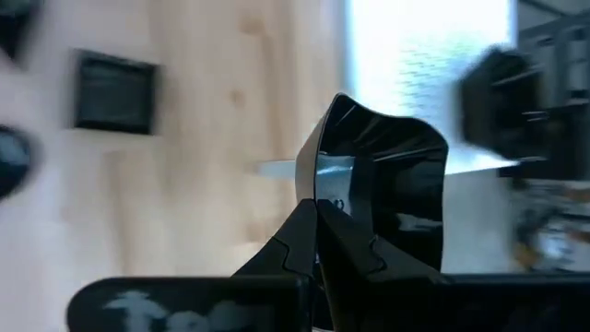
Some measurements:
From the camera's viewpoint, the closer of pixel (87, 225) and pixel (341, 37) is pixel (87, 225).
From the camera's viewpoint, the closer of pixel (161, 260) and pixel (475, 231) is pixel (161, 260).
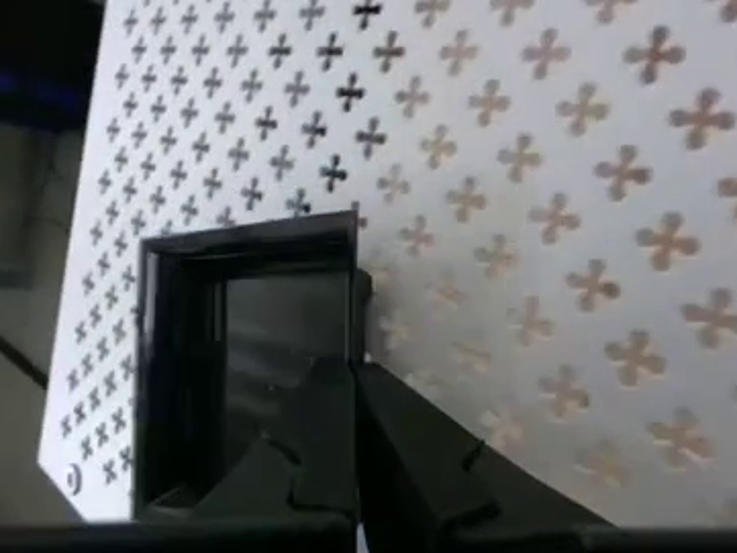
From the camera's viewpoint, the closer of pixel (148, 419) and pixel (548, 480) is pixel (548, 480).
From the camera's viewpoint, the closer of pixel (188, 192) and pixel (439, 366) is pixel (439, 366).
